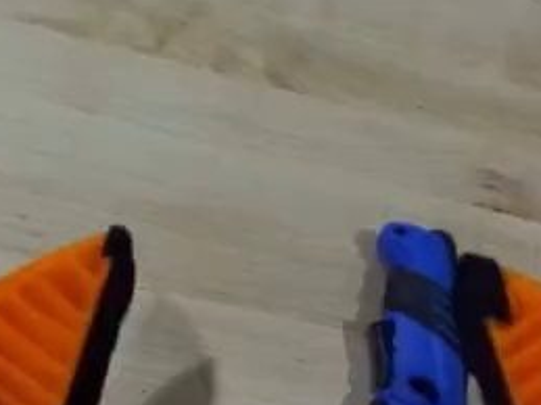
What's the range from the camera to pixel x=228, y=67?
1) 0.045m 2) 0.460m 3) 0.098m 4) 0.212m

2) 0.460m

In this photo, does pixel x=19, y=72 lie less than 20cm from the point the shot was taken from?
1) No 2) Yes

1) No

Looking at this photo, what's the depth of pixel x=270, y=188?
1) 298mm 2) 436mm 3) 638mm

2) 436mm

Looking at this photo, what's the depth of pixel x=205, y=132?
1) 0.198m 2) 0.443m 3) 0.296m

2) 0.443m

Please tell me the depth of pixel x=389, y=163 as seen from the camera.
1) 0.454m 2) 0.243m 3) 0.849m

1) 0.454m

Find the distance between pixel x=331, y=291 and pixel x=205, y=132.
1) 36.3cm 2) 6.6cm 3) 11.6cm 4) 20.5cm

3) 11.6cm

